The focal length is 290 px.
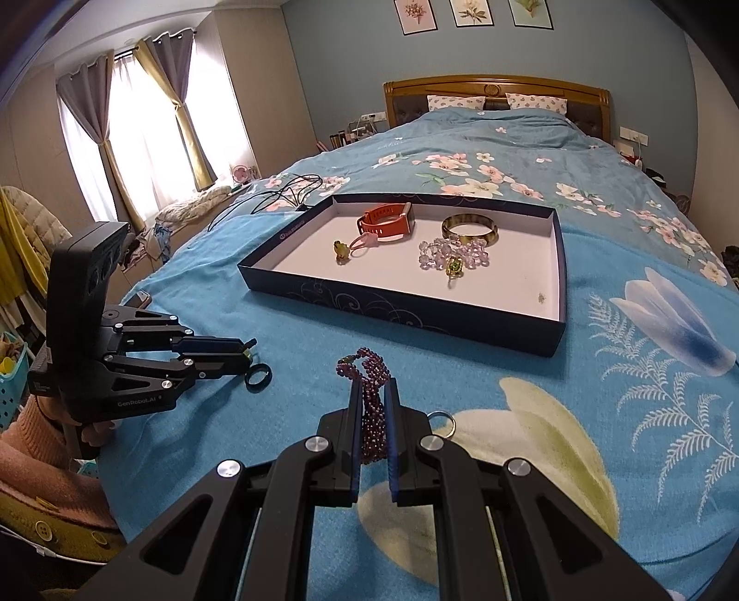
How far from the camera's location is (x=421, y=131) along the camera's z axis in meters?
1.349

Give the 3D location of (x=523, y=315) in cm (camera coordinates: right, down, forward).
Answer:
(8.9, -0.3, 14.9)

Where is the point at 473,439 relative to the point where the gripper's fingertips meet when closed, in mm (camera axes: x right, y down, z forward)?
(54, 27, 6)

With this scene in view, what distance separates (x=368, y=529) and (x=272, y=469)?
0.079 meters

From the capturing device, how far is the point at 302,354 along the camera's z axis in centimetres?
20.7

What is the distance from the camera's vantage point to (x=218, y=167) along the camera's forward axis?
207.6 centimetres

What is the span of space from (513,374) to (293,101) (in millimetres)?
3109

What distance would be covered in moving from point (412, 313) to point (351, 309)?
0.055 m

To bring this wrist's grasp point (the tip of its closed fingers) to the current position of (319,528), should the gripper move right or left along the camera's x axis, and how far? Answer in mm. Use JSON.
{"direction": "left", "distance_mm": 27}

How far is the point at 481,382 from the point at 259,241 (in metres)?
0.345

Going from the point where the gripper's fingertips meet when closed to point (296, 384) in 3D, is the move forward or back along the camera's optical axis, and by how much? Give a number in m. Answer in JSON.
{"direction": "forward", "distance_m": 0.058}

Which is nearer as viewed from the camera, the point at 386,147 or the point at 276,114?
the point at 386,147

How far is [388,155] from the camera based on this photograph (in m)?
0.887

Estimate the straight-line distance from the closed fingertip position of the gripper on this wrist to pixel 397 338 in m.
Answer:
0.077

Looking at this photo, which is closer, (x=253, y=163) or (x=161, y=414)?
(x=161, y=414)

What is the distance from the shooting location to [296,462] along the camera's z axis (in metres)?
0.070

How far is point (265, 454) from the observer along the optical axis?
15.1 centimetres

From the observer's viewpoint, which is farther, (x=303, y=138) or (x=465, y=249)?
(x=303, y=138)

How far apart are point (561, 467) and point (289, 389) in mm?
176

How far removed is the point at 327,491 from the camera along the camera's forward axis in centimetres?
6.5

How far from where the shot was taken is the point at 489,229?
286 millimetres

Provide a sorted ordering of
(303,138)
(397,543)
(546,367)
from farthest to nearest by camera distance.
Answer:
(303,138)
(546,367)
(397,543)

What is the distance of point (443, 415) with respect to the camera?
150mm

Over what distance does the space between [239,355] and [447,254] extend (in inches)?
7.72

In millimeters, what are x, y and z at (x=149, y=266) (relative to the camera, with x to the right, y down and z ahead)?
(-1613, -395, 1576)

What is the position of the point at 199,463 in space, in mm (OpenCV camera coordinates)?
(-116, 97, 149)

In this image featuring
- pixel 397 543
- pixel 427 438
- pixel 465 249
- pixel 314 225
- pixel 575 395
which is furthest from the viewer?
pixel 314 225
